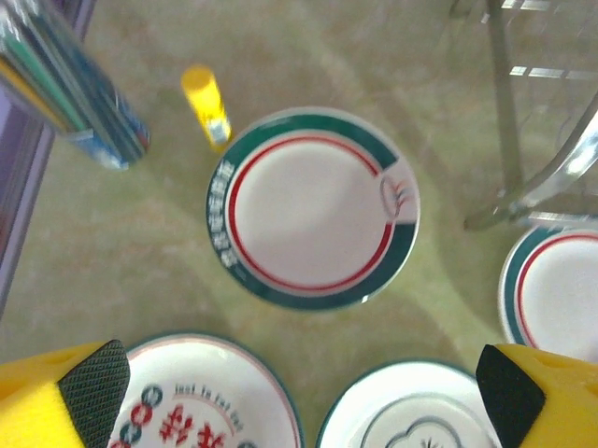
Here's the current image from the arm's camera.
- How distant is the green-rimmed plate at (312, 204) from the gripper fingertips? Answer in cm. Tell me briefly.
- Distance from the fingertips to the green-rimmed plate at (312, 204): 27.3cm.
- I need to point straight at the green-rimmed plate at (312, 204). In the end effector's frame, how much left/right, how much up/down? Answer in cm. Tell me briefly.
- It's 0.7cm right and 8.9cm down.
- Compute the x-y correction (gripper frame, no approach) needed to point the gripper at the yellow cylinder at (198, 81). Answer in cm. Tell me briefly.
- You'd move 8.5cm left and 3.0cm up.
